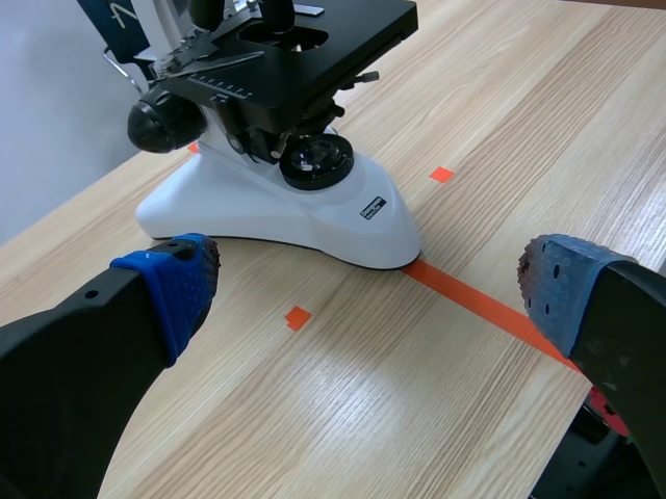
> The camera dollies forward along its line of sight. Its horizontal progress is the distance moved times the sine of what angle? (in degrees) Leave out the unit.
41
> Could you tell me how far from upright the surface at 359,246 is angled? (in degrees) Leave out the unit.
7
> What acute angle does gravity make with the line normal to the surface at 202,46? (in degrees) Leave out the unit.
3
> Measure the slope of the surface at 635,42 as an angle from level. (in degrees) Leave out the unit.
0
